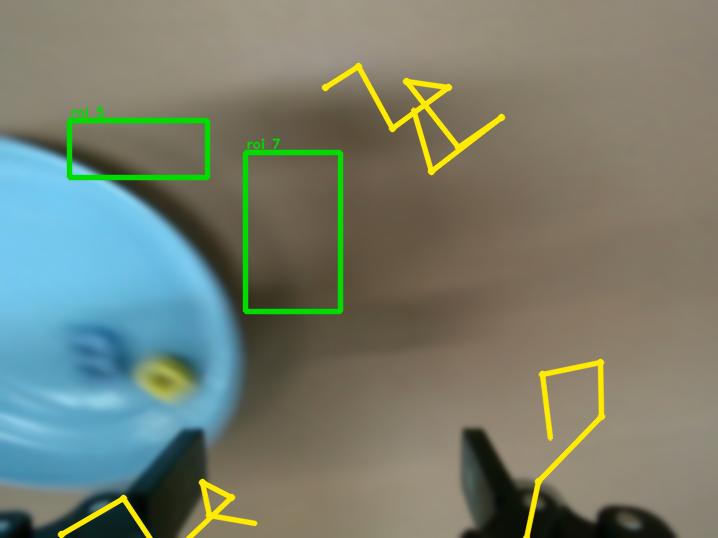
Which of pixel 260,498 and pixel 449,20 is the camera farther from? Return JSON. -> {"estimate": "pixel 260,498"}
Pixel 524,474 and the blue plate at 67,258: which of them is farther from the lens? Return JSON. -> {"estimate": "pixel 524,474"}
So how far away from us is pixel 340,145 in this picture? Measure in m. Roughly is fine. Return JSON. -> {"estimate_m": 0.20}
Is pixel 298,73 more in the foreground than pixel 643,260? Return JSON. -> {"estimate": true}
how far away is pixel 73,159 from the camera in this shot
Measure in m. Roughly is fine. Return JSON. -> {"estimate_m": 0.19}
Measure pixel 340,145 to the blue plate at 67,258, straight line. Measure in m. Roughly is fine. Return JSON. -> {"estimate_m": 0.14}
